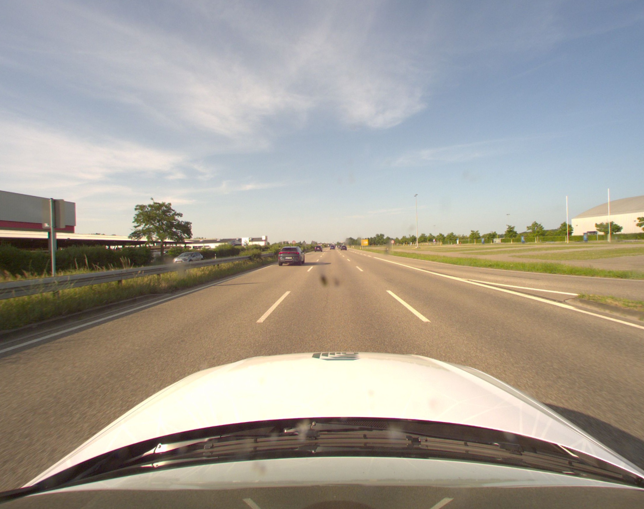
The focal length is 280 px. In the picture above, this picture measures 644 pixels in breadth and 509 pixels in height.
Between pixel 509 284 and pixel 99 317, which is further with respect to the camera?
pixel 509 284

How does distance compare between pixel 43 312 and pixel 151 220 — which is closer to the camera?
pixel 43 312

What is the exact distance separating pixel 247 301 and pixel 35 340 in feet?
13.9

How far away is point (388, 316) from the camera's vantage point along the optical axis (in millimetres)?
6123

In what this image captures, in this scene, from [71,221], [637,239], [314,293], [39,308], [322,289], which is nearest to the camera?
[39,308]

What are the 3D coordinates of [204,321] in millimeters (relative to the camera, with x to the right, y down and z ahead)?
(-2423, 1364, 5996)

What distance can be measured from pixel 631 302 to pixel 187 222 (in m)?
56.7

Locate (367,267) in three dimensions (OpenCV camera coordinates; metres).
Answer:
(3.30, 0.90, 20.24)

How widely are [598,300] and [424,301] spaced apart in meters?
3.90

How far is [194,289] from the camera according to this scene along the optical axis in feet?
34.7

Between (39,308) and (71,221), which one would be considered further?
(71,221)

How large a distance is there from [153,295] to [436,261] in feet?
77.0

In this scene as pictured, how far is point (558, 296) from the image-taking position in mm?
7663

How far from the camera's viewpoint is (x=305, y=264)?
2445 centimetres

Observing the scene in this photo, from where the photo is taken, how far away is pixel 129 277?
9.04 metres

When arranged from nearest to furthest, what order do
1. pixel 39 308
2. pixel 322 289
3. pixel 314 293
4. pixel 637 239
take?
pixel 39 308
pixel 314 293
pixel 322 289
pixel 637 239

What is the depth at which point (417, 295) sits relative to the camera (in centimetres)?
853

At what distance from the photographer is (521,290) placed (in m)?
8.99

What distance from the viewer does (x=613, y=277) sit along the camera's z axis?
482 inches

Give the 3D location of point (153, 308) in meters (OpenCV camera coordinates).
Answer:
(-4.17, 1.32, 7.20)

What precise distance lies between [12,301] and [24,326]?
112 centimetres

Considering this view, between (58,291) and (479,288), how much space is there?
11443mm

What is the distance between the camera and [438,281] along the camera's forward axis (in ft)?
37.6
